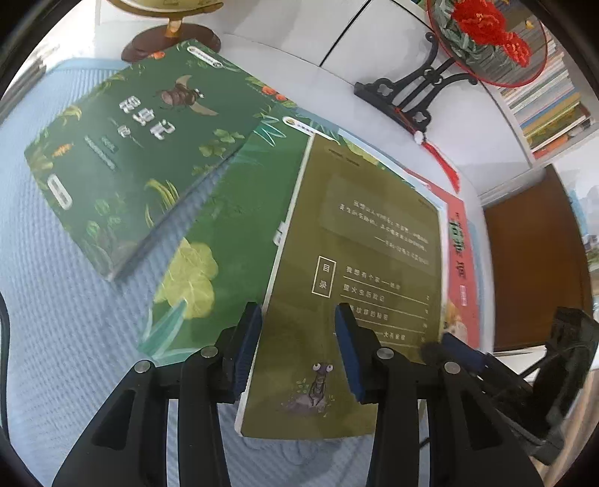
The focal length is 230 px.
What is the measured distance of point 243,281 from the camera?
0.437ft

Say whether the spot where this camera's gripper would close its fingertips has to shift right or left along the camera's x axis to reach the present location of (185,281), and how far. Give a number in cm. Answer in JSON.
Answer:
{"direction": "left", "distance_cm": 6.5}

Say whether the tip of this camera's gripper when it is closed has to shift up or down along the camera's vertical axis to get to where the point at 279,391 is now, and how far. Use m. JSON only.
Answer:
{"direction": "down", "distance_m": 0.050}

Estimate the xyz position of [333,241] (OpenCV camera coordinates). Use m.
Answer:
(0.025, -0.005, 0.163)

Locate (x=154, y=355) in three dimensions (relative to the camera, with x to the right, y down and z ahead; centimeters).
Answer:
(-8.1, 6.0, 10.3)

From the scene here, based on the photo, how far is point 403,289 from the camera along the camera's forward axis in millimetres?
177

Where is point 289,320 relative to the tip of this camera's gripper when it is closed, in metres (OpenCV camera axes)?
(-0.004, 0.008, 0.004)

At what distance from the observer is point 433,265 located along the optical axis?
204 mm

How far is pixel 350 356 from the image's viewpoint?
0.083 metres

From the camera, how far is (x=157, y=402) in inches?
2.15

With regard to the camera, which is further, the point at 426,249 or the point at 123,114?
the point at 426,249

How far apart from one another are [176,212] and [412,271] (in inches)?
7.61

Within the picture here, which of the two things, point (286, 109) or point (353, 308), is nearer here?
point (353, 308)

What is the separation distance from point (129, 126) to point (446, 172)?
0.476m

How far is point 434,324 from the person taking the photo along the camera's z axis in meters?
0.185

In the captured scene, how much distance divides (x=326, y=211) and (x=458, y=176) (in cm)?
40.6

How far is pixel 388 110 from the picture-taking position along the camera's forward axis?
0.296 m

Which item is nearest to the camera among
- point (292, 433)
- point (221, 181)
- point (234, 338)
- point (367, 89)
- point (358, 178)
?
point (234, 338)

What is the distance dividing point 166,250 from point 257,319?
70 mm

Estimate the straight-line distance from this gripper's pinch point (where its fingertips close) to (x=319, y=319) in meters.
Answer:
0.021

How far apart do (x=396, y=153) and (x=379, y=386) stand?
12.02 inches

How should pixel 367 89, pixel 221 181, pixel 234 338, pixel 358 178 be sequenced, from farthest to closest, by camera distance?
1. pixel 367 89
2. pixel 358 178
3. pixel 221 181
4. pixel 234 338

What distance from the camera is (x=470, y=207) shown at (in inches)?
14.45

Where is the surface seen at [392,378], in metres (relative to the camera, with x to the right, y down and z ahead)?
(0.031, 0.043, 0.062)

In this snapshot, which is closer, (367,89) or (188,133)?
(188,133)

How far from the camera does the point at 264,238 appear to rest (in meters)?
0.145

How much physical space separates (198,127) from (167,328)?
14.8 centimetres
